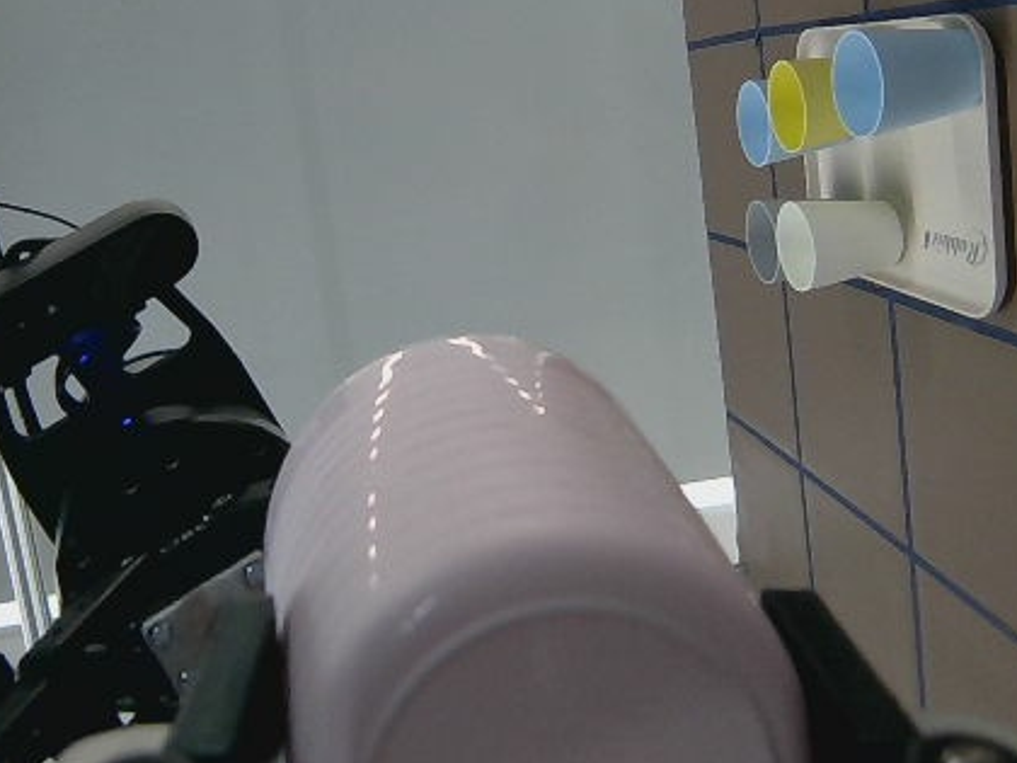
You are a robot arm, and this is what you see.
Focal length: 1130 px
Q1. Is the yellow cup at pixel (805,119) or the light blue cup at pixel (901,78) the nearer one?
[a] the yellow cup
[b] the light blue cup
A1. [b] the light blue cup

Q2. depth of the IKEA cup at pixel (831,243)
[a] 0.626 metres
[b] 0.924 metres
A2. [b] 0.924 metres

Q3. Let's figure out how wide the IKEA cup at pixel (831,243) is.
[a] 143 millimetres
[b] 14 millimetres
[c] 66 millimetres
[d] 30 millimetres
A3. [c] 66 millimetres

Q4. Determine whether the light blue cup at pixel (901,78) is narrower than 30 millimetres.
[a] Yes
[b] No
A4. [b] No

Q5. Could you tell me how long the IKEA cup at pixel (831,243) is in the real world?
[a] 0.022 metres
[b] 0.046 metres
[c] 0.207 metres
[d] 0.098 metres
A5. [d] 0.098 metres

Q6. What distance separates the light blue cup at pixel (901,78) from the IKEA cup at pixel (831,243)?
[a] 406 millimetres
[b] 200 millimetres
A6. [b] 200 millimetres

